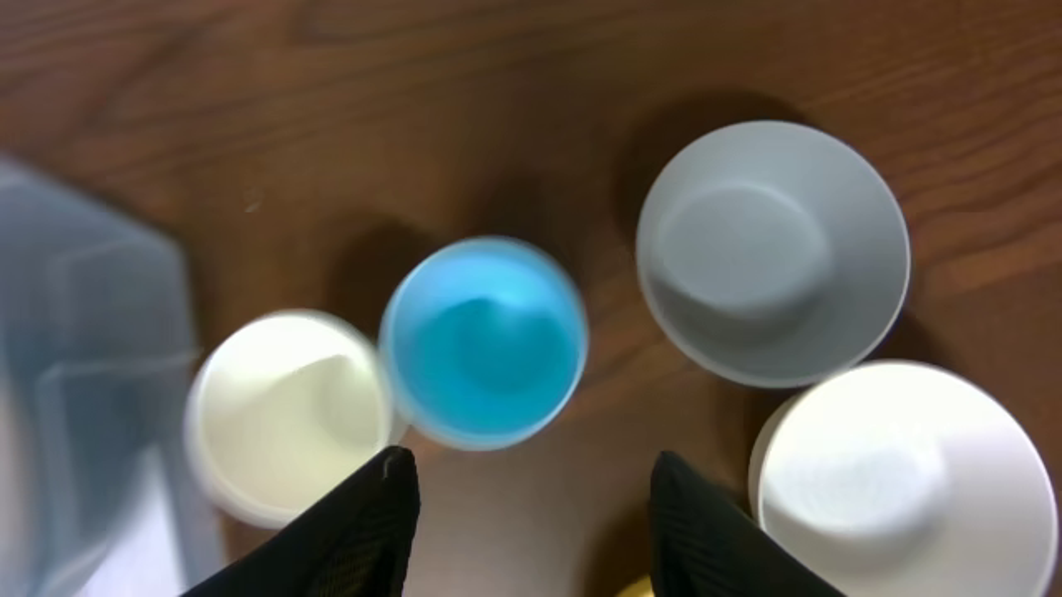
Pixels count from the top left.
Tell me if the blue bowl is wider than 6.7 inches. Reply YES or NO.
Answer: NO
From this vantage point, how far off is the blue bowl in inches?
Answer: The camera is 11.1 inches from the blue bowl.
